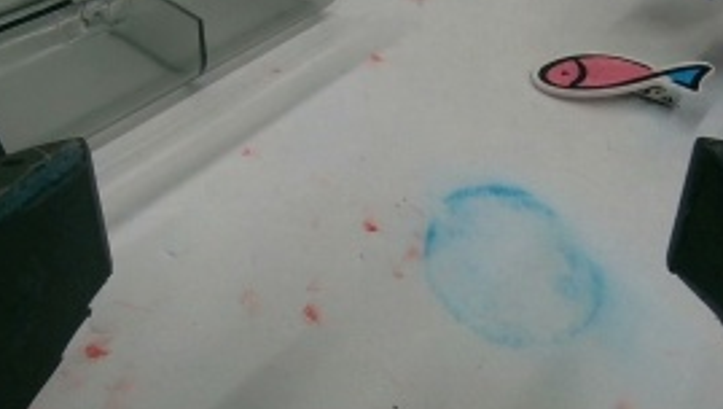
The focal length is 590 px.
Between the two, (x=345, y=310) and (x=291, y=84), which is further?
(x=291, y=84)

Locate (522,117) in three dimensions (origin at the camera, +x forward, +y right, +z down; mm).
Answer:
(186, 51, -28)

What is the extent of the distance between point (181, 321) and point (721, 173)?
0.346 feet

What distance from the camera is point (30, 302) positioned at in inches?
2.66

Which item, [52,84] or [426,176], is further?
[426,176]

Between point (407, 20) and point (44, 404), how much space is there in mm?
167

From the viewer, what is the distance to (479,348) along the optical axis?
132mm

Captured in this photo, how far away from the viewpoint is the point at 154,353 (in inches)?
4.84

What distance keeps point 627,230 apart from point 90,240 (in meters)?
0.136

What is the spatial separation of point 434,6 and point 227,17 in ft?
0.295

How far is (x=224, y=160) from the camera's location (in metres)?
0.160

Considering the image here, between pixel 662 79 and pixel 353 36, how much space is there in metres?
0.105

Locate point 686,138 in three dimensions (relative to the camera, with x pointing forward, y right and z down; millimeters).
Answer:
(187, 105, -21)

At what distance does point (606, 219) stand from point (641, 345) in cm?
3.8

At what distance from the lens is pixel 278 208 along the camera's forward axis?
15.1 centimetres

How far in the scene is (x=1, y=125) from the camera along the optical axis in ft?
0.428

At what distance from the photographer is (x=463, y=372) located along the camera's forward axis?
0.128 metres

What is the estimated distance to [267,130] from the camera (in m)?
0.169

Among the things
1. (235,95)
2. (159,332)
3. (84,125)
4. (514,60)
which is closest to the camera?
(159,332)

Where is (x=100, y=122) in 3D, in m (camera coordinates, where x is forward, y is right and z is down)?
(0.153, -0.069, -0.022)

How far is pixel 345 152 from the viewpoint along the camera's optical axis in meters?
0.167

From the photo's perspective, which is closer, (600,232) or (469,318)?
(469,318)

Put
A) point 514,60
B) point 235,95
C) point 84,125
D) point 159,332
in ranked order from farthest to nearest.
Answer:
point 514,60
point 235,95
point 84,125
point 159,332
